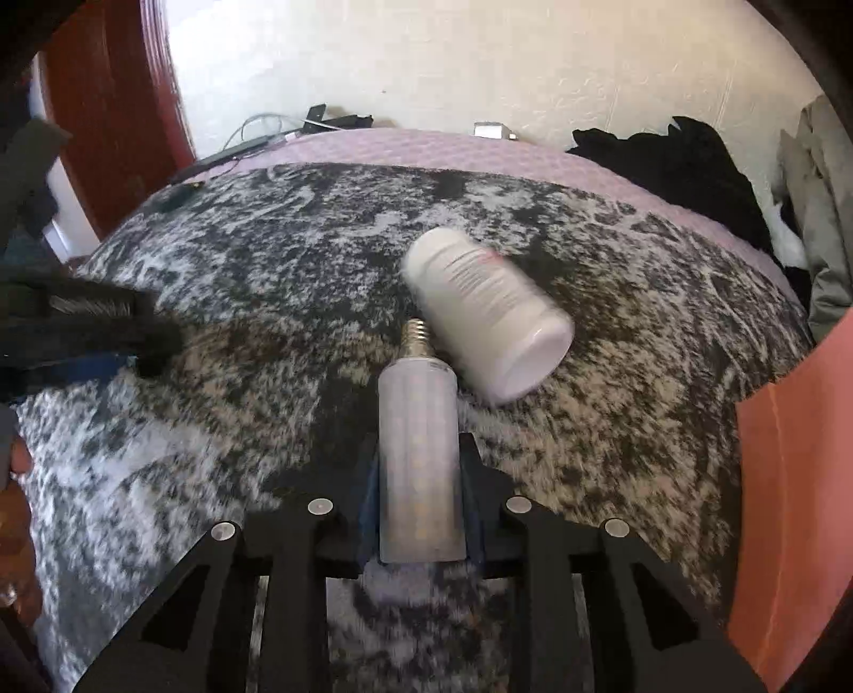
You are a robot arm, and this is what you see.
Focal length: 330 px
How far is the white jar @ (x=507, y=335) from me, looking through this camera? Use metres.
Depth: 0.108 metres.

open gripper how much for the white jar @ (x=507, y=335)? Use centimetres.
Approximately 4.2 centimetres.

